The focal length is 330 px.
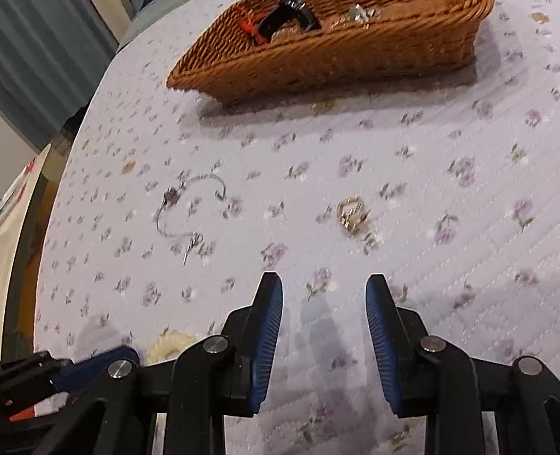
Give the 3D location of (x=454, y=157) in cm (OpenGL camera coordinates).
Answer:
(9.5, 3.8, -15.8)

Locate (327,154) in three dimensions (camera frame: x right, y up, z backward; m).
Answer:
(0.031, 0.047, -0.207)

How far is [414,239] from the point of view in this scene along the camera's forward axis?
0.480 feet

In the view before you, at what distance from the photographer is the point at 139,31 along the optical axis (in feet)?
3.617

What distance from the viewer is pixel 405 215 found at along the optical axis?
0.511ft

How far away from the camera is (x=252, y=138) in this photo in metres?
0.254

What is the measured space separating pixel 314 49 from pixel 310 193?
96 mm

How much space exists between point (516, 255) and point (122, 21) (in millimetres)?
2370

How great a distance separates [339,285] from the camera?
15.3 cm

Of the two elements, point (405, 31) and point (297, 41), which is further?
point (297, 41)

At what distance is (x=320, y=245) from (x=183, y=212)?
116 millimetres

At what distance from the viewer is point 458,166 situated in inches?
6.03

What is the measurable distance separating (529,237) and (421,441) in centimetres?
9.9

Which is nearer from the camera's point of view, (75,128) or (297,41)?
(297,41)

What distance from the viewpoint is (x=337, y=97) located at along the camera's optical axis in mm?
236

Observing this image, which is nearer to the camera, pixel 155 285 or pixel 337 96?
pixel 155 285

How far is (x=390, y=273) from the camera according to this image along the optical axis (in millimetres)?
143

